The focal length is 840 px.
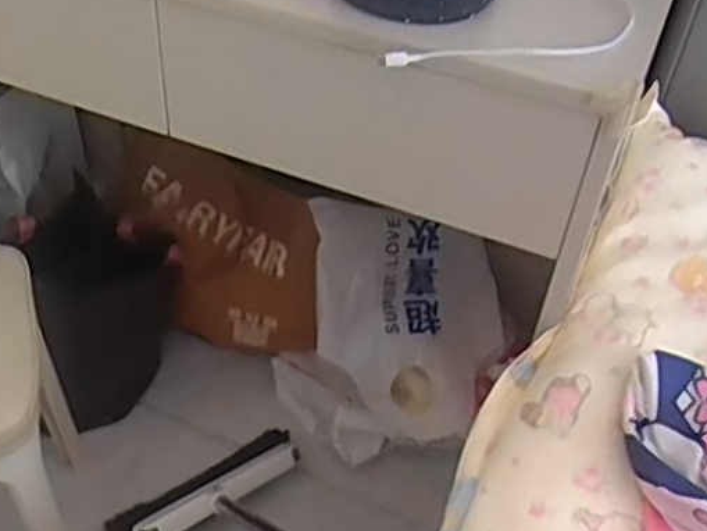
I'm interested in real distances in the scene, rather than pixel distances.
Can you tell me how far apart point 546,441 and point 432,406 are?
0.56 meters

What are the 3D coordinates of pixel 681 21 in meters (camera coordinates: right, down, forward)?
(0.348, -0.259, 0.893)

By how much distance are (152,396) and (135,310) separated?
19.1cm

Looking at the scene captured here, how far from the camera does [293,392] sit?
136.6 centimetres

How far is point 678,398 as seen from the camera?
678 mm

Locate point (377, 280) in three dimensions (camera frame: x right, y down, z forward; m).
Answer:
(0.035, 0.021, 1.225)

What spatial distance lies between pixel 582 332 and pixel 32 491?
58.3 centimetres

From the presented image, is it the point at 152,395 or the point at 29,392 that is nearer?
the point at 29,392

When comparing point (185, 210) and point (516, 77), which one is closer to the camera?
point (516, 77)

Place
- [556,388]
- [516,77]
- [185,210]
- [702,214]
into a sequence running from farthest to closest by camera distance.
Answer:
1. [185,210]
2. [702,214]
3. [556,388]
4. [516,77]

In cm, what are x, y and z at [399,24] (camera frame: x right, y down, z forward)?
(3.6, -19.1, 66.8)

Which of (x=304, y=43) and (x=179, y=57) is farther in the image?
(x=179, y=57)

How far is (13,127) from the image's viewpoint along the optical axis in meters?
1.28

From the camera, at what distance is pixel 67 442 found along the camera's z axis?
121.3cm

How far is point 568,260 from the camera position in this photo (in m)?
0.73

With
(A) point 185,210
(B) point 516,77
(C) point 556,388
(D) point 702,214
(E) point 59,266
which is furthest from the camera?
(A) point 185,210

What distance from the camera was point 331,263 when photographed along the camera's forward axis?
121.2cm

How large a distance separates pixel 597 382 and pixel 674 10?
44.6 centimetres

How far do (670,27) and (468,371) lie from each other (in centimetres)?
56.3

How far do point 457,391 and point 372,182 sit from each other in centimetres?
57.4

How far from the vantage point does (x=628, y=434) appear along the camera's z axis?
65.9cm

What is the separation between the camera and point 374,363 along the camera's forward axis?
1.23 m

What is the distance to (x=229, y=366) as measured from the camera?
1414 mm
